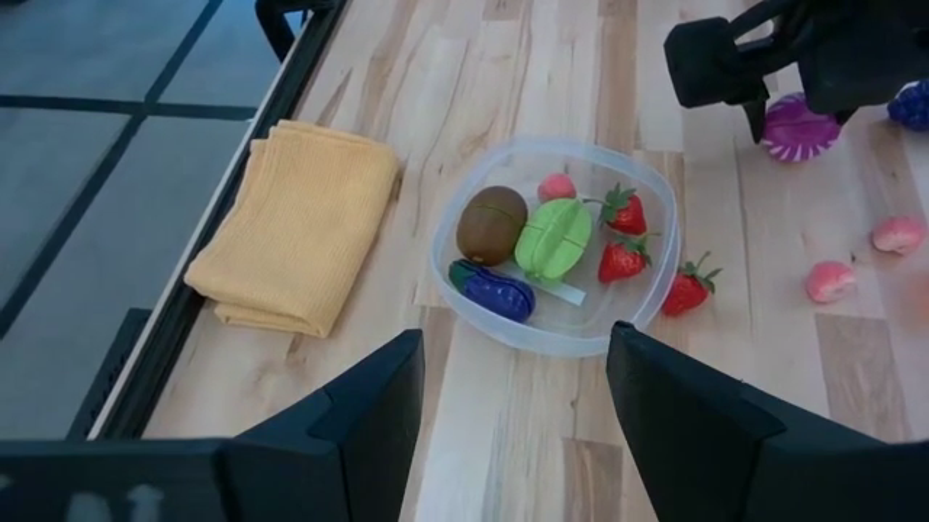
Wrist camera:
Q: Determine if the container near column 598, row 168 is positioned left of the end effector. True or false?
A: False.
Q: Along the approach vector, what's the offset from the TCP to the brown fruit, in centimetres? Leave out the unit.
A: 24.8
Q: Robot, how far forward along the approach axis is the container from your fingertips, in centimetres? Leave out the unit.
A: 29.2
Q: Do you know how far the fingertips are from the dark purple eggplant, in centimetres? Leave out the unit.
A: 23.3
